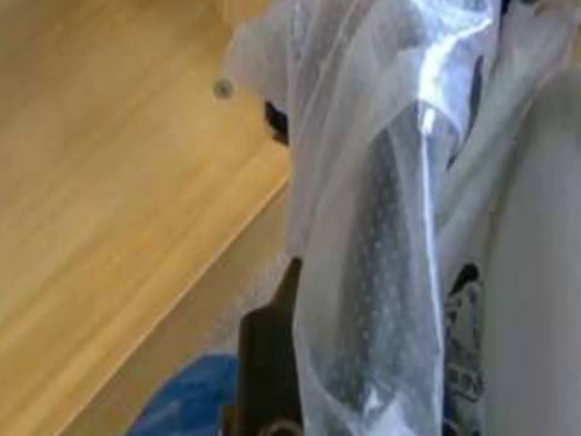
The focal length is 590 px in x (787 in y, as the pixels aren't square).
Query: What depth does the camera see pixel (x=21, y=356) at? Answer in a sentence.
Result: The estimated depth of pixel (x=21, y=356) from the camera is 33.0 centimetres.
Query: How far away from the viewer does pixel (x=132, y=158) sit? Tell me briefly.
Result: The z-distance from the camera to pixel (x=132, y=158) is 39.2 centimetres.
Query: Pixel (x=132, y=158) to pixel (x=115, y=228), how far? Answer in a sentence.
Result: Taking depth into account, pixel (x=132, y=158) and pixel (x=115, y=228) are 4.1 centimetres apart.
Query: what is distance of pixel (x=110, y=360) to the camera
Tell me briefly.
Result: Pixel (x=110, y=360) appears at a camera distance of 33.5 centimetres.
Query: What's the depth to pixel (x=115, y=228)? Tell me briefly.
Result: By my estimate, pixel (x=115, y=228) is 37.0 centimetres from the camera.
